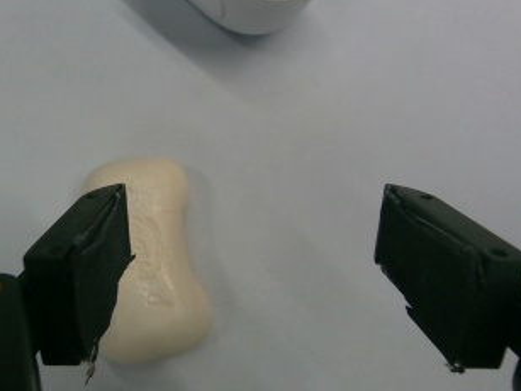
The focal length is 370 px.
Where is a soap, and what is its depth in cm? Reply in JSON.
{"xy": [160, 322], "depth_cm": 15.0}
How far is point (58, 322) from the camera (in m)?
0.068
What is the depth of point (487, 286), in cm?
6.5
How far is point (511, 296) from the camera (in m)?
0.066
